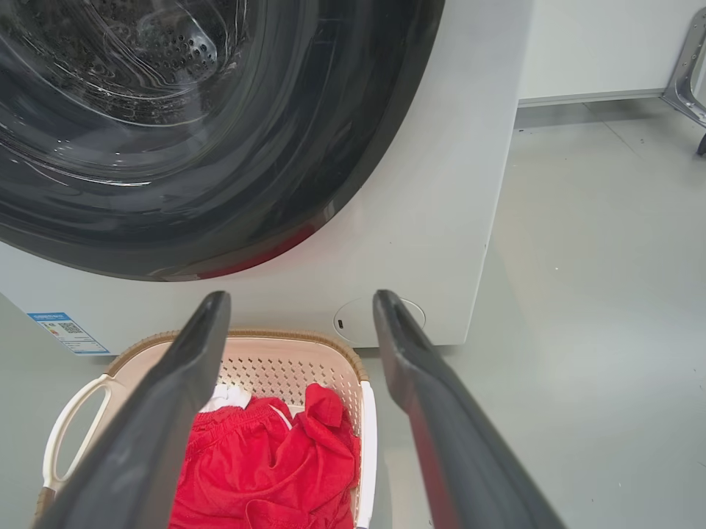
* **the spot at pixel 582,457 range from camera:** 39.7cm
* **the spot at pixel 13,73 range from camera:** 29.0cm
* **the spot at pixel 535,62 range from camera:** 84.0cm
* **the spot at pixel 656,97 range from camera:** 90.9cm
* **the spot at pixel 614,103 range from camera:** 99.4cm
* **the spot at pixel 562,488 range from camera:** 37.4cm
